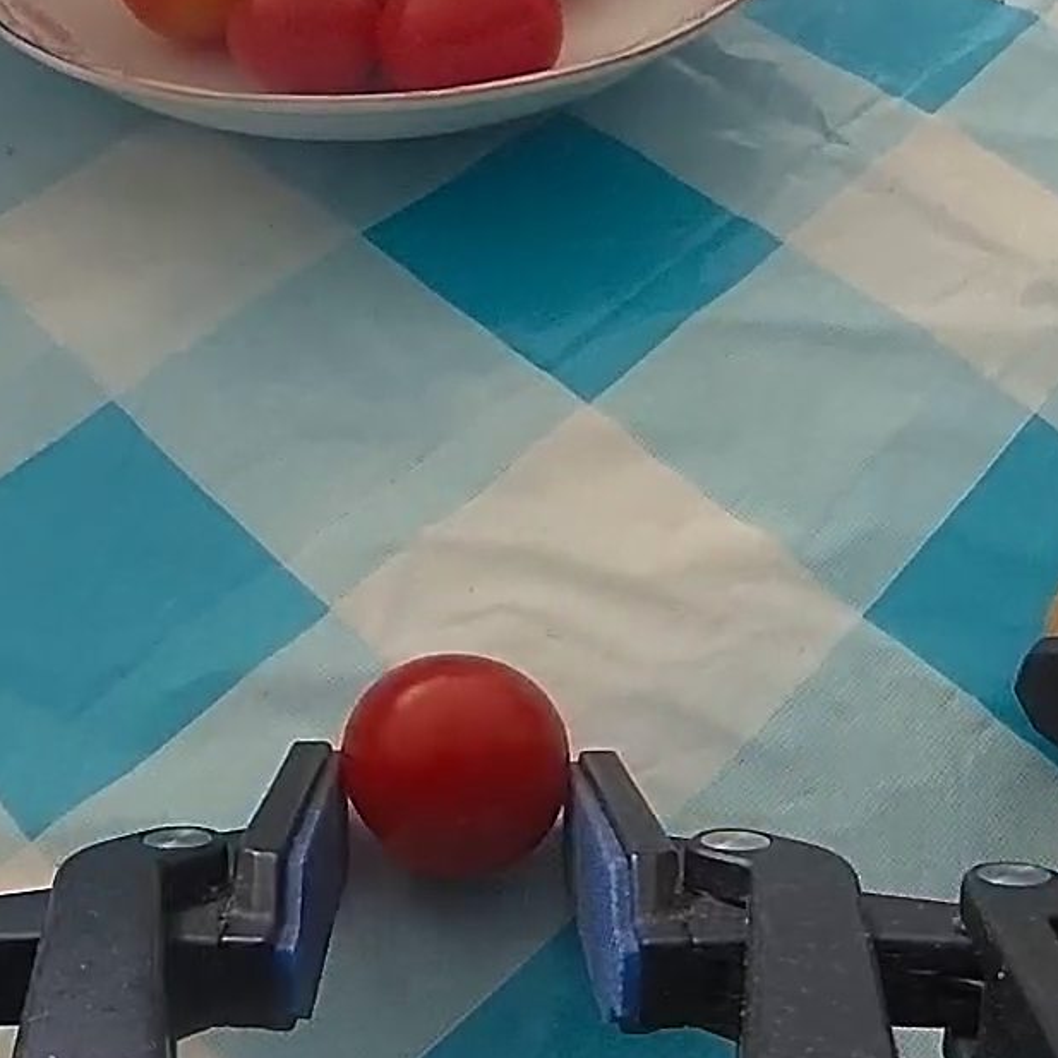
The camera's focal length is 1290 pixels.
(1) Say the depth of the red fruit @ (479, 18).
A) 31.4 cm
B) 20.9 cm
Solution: B
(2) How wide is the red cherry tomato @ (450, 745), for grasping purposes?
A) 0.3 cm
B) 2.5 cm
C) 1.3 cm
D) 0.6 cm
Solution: B
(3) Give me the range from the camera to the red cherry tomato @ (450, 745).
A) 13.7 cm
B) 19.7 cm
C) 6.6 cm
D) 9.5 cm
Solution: A
